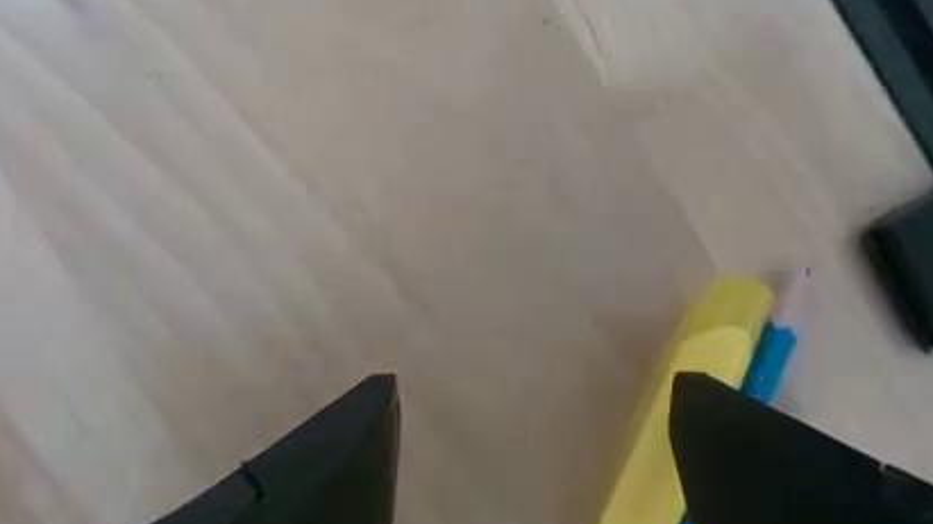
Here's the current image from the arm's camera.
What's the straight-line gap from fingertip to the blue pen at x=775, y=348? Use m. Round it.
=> 0.05
